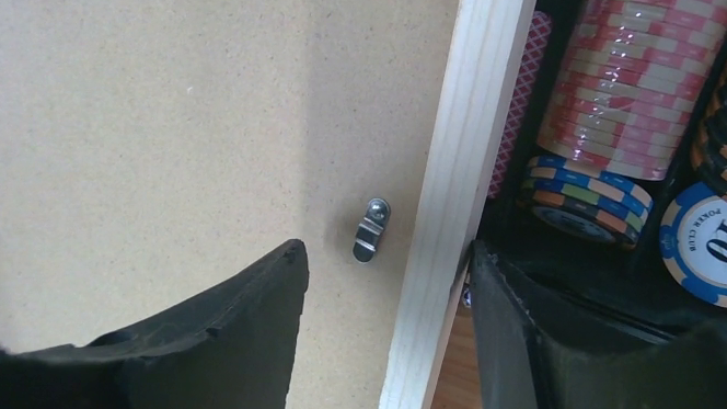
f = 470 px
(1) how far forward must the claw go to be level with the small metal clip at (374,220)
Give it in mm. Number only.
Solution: 15
